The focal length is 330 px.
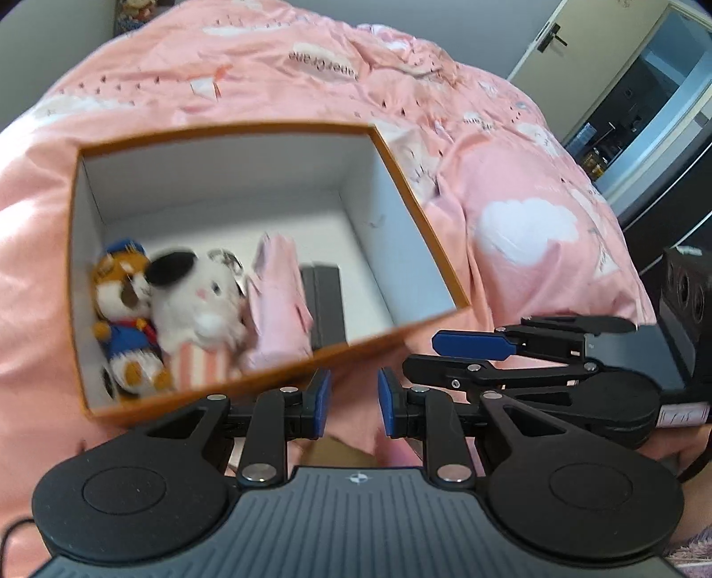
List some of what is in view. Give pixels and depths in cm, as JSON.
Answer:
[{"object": "white plush", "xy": [198, 294], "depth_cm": 22.0}, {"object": "pink bedspread", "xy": [525, 187], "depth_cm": 43.9}, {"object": "orange box", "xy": [418, 214], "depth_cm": 30.3}, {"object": "blue cap", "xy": [126, 246], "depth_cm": 23.2}]

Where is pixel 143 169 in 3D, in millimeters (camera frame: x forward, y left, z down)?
(238, 196, -114)

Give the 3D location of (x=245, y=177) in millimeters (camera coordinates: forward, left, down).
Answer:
(322, 120, -125)

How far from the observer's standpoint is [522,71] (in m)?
1.616

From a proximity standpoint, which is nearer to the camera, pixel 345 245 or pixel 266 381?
pixel 266 381

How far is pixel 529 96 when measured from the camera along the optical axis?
70.25 inches

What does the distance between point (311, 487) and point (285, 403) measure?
0.044m

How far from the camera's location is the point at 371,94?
58.4cm

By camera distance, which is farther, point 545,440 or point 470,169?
point 470,169

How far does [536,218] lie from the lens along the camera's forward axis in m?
0.391

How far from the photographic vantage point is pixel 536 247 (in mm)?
375

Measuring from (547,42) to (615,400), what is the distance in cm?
234.9

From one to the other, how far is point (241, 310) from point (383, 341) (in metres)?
0.118

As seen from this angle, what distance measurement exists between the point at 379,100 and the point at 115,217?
1.776 ft

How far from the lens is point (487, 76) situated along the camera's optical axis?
1.123 meters

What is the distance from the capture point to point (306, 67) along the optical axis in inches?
22.58

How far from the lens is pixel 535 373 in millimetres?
139

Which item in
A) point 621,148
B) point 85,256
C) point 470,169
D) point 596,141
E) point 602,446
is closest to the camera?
point 602,446
